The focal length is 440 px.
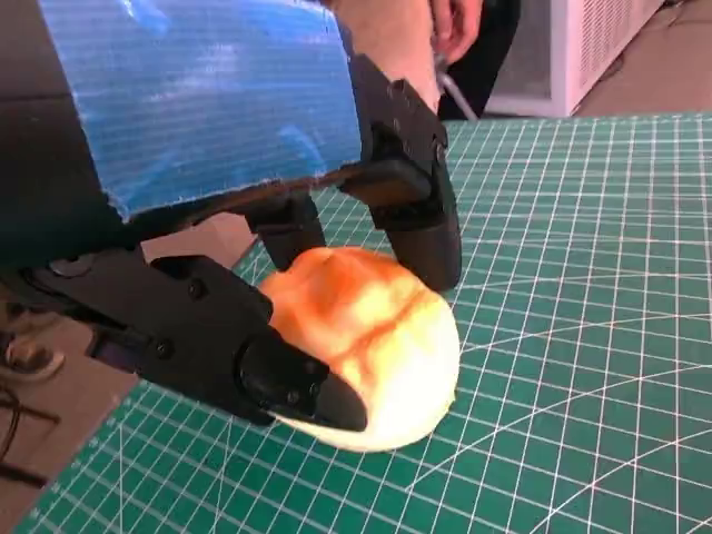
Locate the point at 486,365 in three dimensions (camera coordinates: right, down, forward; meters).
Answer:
(0.048, 0.035, 0.157)

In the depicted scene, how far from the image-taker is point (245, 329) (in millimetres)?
102

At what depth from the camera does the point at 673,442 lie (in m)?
0.123

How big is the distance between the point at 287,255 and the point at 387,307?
49 millimetres

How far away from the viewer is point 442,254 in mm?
147

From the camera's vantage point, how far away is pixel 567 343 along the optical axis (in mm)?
154

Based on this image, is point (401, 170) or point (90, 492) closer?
point (401, 170)

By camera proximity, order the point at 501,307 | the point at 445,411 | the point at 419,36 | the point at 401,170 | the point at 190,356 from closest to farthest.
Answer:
the point at 190,356
the point at 401,170
the point at 445,411
the point at 501,307
the point at 419,36

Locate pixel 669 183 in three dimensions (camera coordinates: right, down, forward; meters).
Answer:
(0.144, -0.040, 0.198)

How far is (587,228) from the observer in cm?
19.1

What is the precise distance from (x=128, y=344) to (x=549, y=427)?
122 millimetres

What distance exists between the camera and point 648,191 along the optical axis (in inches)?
7.74

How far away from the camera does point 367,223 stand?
0.788 feet

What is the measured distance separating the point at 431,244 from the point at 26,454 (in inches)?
54.86

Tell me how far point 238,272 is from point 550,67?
59.25 inches

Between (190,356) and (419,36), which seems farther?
(419,36)

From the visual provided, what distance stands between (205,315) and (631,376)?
0.132 metres

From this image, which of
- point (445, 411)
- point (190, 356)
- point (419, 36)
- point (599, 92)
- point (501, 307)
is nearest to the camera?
point (190, 356)

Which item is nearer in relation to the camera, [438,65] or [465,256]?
[465,256]

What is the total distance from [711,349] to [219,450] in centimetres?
17.2

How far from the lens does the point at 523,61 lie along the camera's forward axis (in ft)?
4.724

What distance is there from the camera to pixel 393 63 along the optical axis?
0.476 m

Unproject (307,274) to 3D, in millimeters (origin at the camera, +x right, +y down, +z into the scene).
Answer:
(-16, 2, 148)
